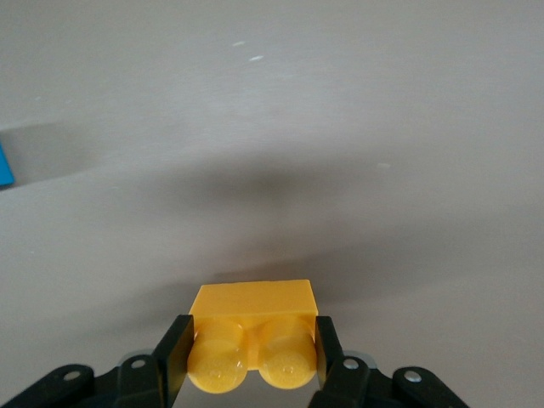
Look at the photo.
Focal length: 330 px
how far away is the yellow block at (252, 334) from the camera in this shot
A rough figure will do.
15 centimetres

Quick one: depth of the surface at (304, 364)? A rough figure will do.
14 centimetres

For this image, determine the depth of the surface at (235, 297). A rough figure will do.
17 centimetres

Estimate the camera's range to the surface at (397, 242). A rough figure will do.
22 centimetres

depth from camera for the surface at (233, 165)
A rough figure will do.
21 centimetres

